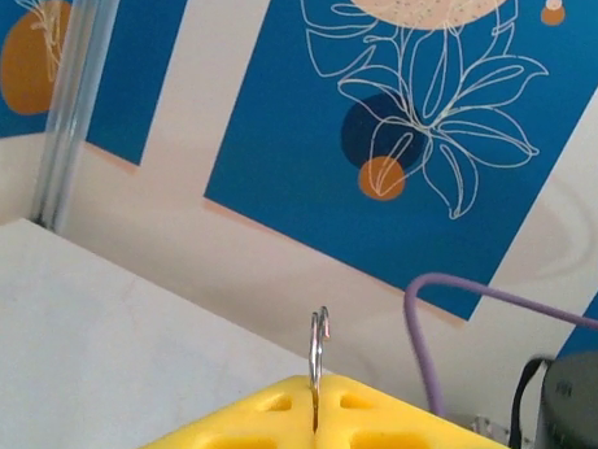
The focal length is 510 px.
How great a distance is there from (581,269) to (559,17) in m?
0.31

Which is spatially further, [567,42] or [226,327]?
[226,327]

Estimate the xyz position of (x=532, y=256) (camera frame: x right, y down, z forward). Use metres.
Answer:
(0.306, 0.042, 0.660)

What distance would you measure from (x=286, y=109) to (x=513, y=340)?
44.4 cm

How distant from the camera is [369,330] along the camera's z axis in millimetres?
746

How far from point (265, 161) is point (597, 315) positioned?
19.31 inches

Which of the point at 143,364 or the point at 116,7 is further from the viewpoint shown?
the point at 116,7

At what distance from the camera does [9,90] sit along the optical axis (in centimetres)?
66.1

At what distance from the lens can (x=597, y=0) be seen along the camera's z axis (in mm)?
570

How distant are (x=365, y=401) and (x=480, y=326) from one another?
67.6 centimetres

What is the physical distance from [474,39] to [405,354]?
439 millimetres

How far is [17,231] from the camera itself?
2.401 feet

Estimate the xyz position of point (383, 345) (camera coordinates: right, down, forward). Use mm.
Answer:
(123, 177, 746)

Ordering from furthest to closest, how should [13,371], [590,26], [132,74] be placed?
[132,74], [590,26], [13,371]

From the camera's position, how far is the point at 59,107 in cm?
75.2

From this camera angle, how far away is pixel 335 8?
2.123ft

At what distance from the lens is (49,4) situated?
660 millimetres

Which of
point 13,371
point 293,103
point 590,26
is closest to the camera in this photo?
point 13,371

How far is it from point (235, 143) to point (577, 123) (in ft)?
1.47

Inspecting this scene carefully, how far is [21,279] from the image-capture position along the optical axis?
641mm

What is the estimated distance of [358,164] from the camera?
69.0 cm

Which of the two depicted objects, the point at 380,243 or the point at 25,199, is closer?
the point at 380,243

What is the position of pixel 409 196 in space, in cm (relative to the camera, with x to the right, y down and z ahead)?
(14.8, -3.7, 68.3)
